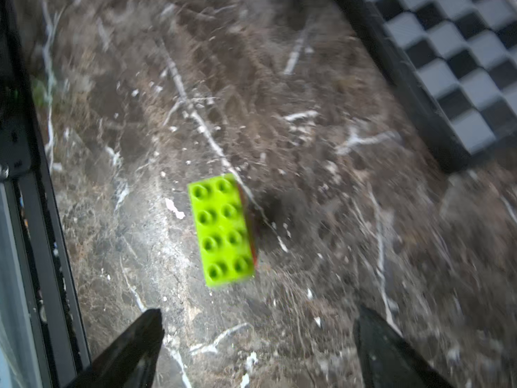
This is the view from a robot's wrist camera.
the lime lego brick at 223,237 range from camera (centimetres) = 15.0
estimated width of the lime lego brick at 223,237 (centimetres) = 3.2
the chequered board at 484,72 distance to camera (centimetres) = 25.5
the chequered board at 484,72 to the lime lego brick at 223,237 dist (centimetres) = 32.3
